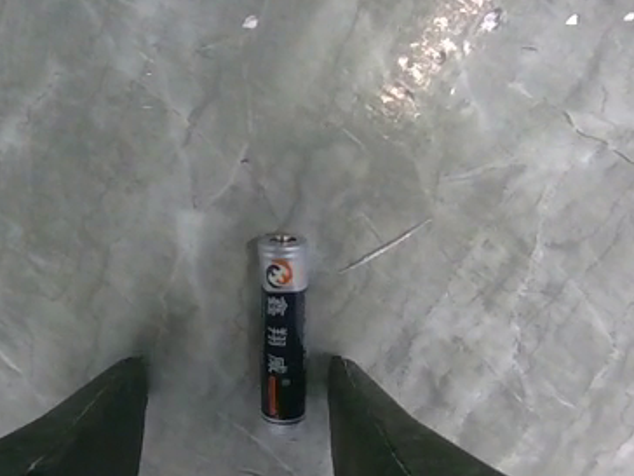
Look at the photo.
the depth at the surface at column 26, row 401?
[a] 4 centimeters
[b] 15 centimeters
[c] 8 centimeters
b
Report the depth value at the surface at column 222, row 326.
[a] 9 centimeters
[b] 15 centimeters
b
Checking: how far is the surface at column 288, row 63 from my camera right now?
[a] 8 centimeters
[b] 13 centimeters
b
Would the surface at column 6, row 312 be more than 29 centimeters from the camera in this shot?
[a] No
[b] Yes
a
